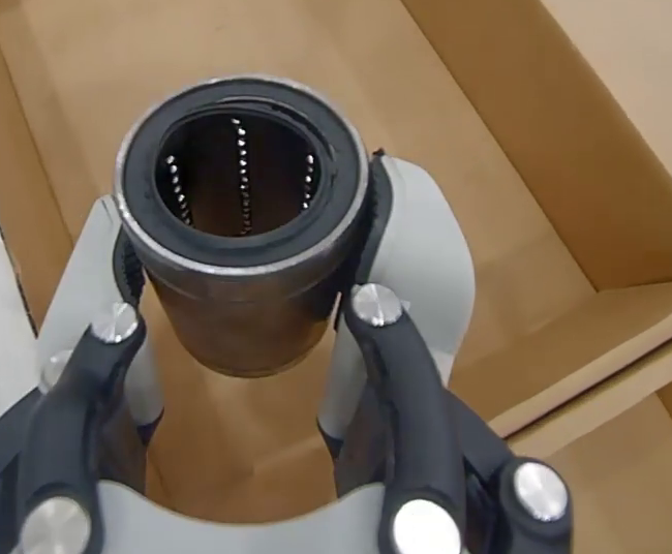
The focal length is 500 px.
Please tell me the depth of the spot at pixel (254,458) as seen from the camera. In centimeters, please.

20.8

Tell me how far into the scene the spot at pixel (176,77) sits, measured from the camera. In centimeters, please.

22.6

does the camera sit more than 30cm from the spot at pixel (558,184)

no

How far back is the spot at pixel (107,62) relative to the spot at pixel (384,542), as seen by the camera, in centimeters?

15.9

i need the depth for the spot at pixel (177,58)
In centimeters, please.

22.7

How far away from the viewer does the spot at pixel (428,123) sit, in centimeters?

23.7

